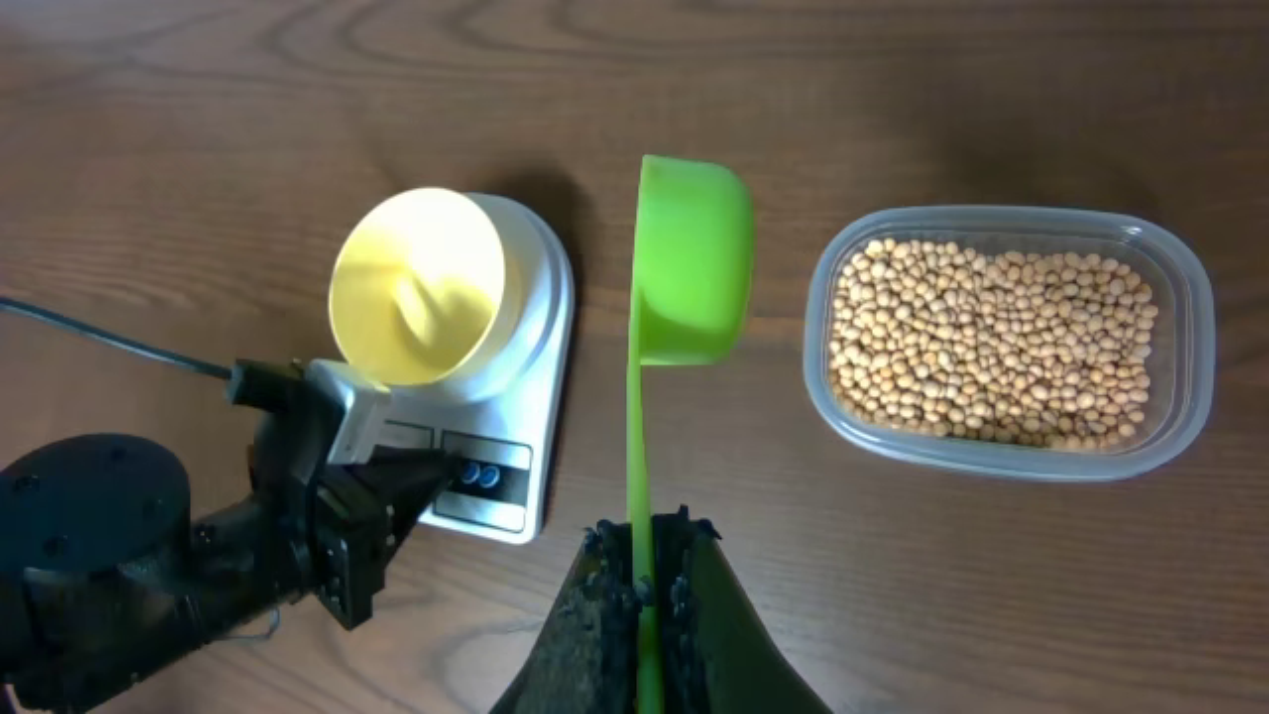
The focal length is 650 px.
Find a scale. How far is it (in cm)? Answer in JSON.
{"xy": [482, 415], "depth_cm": 41.2}
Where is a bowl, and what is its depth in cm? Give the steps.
Location: (994, 229)
Endpoints: (1001, 475), (1018, 206)
Size in pixels = sqrt((1018 - 1001)^2 + (475 - 206)^2) = 270 px
Physical size: about 12.1 cm
Depth = focal length * physical size / size in pixels = 650 * 12.1 / 270 = 29.1 cm
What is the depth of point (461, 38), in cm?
50.6
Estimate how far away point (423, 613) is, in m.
0.425
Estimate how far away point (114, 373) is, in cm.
55.8
